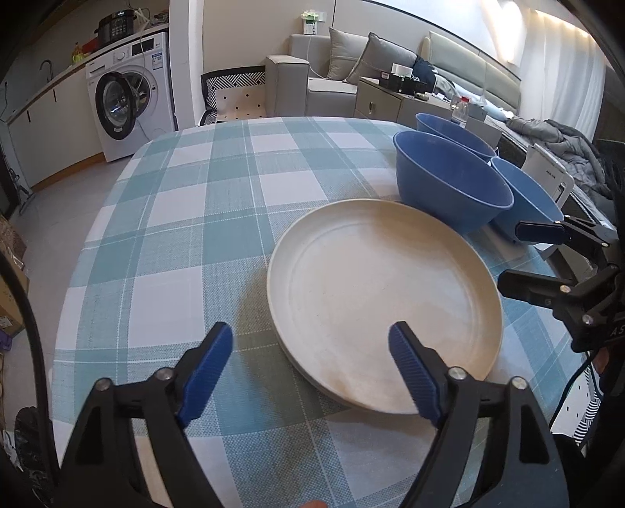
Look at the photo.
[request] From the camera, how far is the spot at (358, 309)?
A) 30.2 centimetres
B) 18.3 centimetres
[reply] B) 18.3 centimetres
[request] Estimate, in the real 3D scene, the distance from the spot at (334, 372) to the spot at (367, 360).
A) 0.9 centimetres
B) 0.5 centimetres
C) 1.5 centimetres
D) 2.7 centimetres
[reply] D) 2.7 centimetres
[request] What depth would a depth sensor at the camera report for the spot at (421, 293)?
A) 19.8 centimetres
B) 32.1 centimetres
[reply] A) 19.8 centimetres
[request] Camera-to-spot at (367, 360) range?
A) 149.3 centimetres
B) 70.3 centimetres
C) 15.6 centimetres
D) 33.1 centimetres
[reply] C) 15.6 centimetres
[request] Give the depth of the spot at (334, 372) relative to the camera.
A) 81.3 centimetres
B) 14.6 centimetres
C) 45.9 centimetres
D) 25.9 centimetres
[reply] B) 14.6 centimetres
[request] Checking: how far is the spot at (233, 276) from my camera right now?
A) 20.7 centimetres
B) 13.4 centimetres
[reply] A) 20.7 centimetres
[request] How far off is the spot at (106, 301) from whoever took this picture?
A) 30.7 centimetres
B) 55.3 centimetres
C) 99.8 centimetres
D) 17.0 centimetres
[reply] D) 17.0 centimetres
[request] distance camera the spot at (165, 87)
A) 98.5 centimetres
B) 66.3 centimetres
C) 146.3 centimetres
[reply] A) 98.5 centimetres
